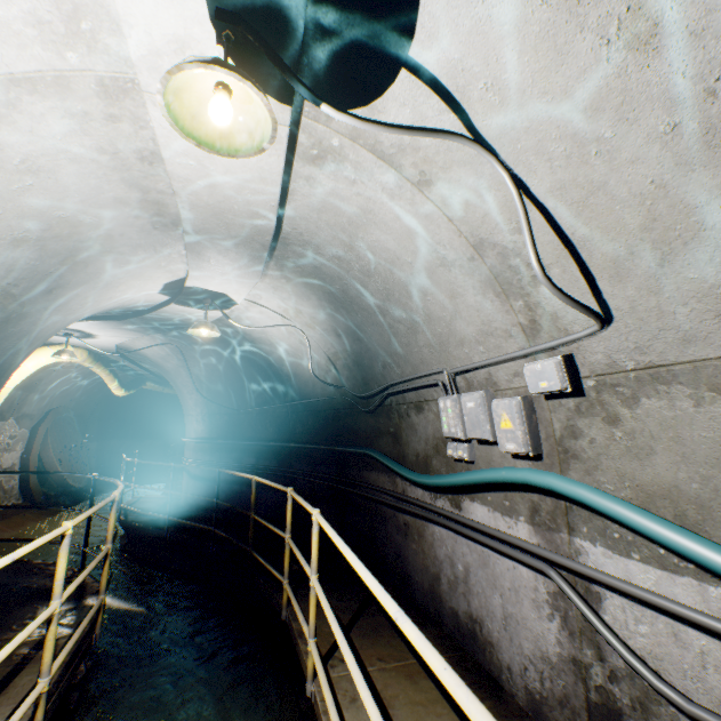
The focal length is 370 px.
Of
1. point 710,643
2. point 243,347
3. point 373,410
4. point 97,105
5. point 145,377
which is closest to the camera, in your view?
point 710,643

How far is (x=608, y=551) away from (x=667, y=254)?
1.61 m

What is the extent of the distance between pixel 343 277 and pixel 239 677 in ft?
16.0

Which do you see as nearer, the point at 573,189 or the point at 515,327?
the point at 573,189

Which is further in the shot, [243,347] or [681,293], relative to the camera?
[243,347]

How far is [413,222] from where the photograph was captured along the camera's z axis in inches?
107

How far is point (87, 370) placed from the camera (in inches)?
447

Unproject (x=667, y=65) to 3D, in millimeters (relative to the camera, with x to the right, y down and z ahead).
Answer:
(1092, -1048, 1300)

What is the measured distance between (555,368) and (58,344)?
9.77 meters

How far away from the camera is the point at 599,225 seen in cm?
179

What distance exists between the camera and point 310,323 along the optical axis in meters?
5.41

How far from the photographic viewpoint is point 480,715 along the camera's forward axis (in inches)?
35.7

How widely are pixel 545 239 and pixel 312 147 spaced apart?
1645 mm

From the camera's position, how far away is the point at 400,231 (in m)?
2.88

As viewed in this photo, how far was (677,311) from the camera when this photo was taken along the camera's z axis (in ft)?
5.41

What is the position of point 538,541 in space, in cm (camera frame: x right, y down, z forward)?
(124, 125, 256)

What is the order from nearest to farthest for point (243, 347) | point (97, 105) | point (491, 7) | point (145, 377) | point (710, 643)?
point (491, 7) < point (710, 643) < point (97, 105) < point (243, 347) < point (145, 377)

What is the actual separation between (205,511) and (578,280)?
874 centimetres

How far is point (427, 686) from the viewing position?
9.25 ft

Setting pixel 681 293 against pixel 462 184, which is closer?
pixel 681 293

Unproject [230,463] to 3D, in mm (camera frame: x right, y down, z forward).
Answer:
(-2872, 2263, 8052)

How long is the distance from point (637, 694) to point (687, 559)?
2.98 feet

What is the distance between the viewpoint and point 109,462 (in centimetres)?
1600
